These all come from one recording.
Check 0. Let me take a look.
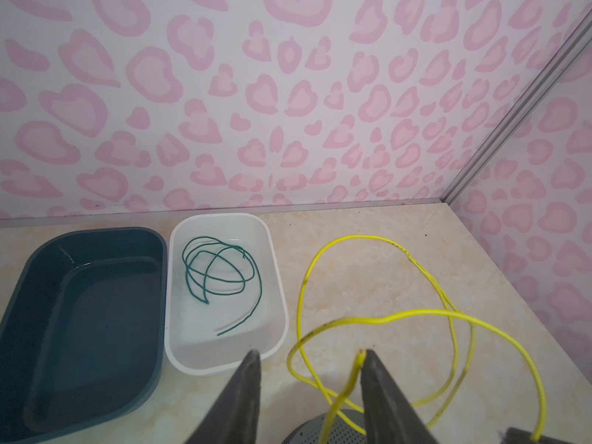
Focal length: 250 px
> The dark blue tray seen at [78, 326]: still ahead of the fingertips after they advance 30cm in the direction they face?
nope
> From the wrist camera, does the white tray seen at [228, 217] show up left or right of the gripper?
left
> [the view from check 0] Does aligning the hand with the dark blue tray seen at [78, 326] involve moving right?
nope
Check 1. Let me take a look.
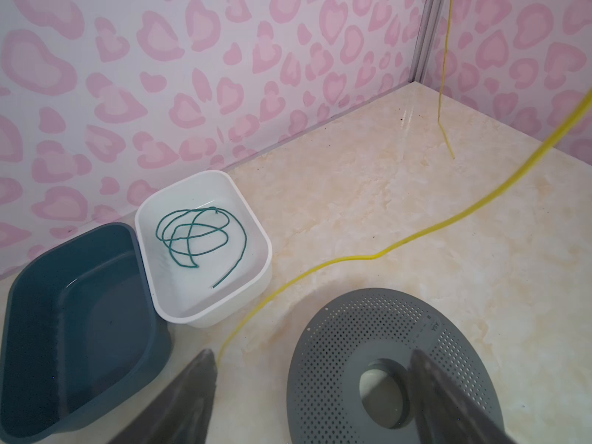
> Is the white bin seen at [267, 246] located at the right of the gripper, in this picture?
nope
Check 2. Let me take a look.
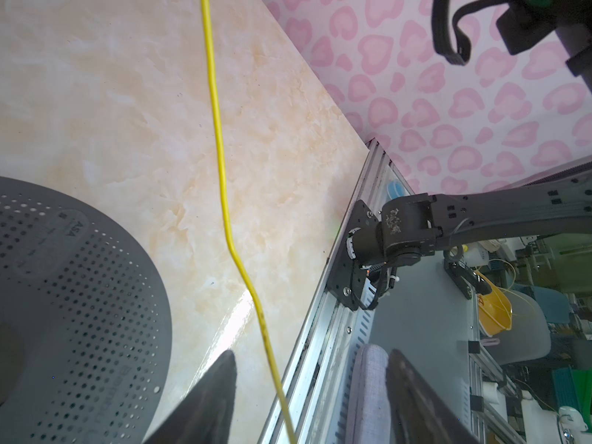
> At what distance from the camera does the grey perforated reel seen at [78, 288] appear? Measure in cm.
15.7
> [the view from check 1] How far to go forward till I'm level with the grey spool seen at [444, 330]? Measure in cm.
12.9
